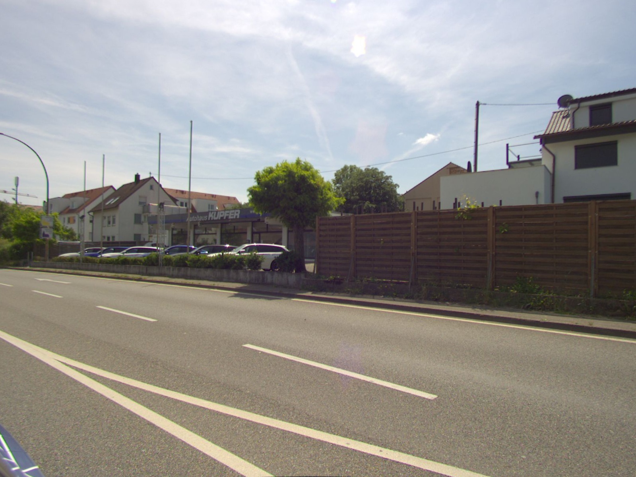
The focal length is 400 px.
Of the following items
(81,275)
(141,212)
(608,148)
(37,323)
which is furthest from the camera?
(141,212)

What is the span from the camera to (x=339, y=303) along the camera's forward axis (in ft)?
32.0

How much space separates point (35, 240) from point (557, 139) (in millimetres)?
37644

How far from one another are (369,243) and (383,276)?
979 millimetres

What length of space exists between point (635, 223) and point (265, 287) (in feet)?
32.9

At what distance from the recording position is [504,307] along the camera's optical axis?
26.9 feet

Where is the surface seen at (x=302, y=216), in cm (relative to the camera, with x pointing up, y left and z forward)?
(73, 52, 1365)

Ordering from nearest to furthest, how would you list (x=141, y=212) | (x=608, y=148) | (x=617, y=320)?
(x=617, y=320) → (x=608, y=148) → (x=141, y=212)

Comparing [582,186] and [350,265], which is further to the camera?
[582,186]

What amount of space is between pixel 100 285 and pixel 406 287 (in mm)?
13070

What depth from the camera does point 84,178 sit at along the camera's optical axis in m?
26.9

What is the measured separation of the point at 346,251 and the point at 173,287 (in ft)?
23.4

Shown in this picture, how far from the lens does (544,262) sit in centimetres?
826

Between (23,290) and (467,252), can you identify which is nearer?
(467,252)

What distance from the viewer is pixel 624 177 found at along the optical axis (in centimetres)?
1877

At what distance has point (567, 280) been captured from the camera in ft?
26.2

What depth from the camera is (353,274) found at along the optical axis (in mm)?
11230

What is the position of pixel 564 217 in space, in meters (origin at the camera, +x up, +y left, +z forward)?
(0.41, -4.93, 8.02)

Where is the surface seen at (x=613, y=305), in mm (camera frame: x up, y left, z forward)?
(-1191, -5372, 7284)

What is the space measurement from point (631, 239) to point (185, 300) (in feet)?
33.6

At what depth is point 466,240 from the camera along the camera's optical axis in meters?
9.26

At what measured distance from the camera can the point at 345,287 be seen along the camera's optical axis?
36.2ft

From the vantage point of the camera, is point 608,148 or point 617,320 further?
point 608,148
